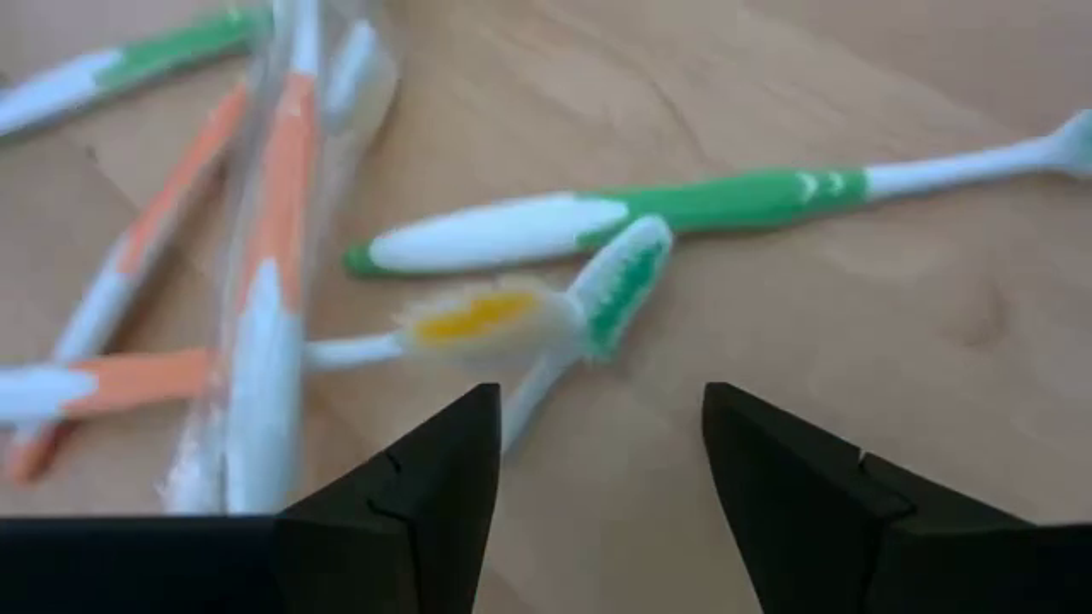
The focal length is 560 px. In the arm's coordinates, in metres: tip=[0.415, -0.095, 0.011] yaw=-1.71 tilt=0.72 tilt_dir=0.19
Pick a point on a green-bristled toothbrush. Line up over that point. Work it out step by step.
Green-bristled toothbrush: at (514, 231)
Going straight down, the gripper lands at: (609, 410)
Offset right in the image ≈ -0.019 m
Offset up in the image ≈ 0.039 m
Image right, in the arm's axes = (cos(yaw), sin(yaw)) = (cos(-1.71), sin(-1.71)) = (-0.139, -0.990)
Image up, in the arm's axes = (-sin(yaw), cos(yaw)) = (0.990, -0.139)
Move = offset right · image right + offset up · image up = -0.019 · (-0.139, -0.990) + 0.039 · (0.990, -0.139) = (0.041, 0.013) m
Goal = tip + move = (0.415, -0.095) + (0.041, 0.013) = (0.456, -0.082) m
Distance to move = √(0.041² + 0.013²) = 0.043 m
Lined up already (within 0.02 m)? 0.043 ≥ 0.02, so no
